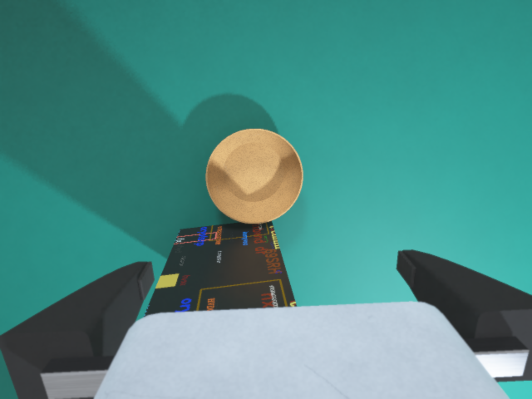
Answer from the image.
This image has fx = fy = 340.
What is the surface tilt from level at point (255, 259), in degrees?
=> 90
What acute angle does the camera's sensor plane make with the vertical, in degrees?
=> 73
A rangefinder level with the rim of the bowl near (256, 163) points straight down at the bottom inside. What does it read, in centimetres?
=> 2.4
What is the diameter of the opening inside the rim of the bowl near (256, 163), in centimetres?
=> 9.3
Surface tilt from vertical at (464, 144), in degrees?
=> 90
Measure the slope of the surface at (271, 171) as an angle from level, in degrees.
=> 0
